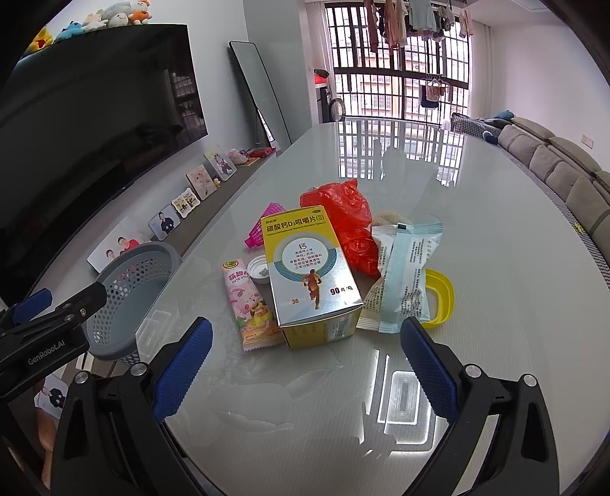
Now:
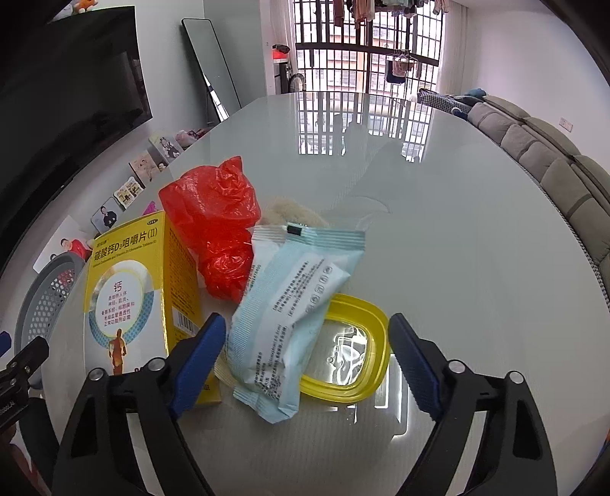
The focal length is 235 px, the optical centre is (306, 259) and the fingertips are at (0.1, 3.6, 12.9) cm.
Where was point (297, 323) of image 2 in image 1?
[423, 268]
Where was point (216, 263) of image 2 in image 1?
[351, 246]
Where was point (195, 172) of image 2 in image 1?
[333, 186]
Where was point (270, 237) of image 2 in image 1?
[385, 232]
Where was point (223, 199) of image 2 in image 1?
[350, 206]
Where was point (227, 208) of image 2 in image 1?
[354, 212]
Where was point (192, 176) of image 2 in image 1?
[333, 188]
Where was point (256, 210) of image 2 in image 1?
[370, 216]
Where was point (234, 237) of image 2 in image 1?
[359, 232]
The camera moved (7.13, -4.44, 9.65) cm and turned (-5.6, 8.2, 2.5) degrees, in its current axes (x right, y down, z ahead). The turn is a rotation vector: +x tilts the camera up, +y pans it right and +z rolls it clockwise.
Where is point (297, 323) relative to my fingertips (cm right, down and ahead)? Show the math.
Match in image 1: (423, 268)
Lens distortion: small
With the camera's turn undone = (423, 268) rotated by (5.6, -8.2, -2.5) degrees = (384, 241)
Disparity in x = 384 - 297 = 87 px
Pixels from centre = 384 - 306 = 78 px
Depth = (focal length * move right - pixels from centre * move ahead) / disparity = (235 * 7.13 - 78 * 9.65) / 87 = (1675.55 - 752.7) / 87 = 922.85 / 87 = 10.6 cm
Right of the camera = (x - centre x) * depth / focal length = (297 - 306) * 10.6 / 235 = -0.4 cm
Down from the camera = (y - centre y) * depth / focal length = (323 - 259) * 10.6 / 235 = 2.9 cm
From the fingertips = (right, down, depth) - fingertips = (-0.4, 2.9, 10.6) - (0.1, 3.6, 12.9) = (-0.5, -0.7, -2.3) cm
Between the fingers? maybe
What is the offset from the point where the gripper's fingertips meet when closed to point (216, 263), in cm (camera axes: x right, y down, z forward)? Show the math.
Match in image 1: (351, 246)
Lens distortion: small
With the camera's turn undone = (351, 246) rotated by (5.6, -8.2, -2.5) degrees = (316, 222)
Disparity in x = 316 - 216 = 100 px
Pixels from centre = 316 - 306 = 10 px
Depth = (focal length * move right - pixels from centre * move ahead) / disparity = (235 * 7.13 - 10 * 9.65) / 100 = (1675.55 - 96.5) / 100 = 1579.05 / 100 = 15.8 cm
Right of the camera ~ -6.4 cm
Down from the camera ~ 0.3 cm
From the fingertips = (right, down, depth) - fingertips = (-6.4, 0.3, 15.8) - (0.1, 3.6, 12.9) = (-6.5, -3.3, 2.9) cm
Between the fingers? no
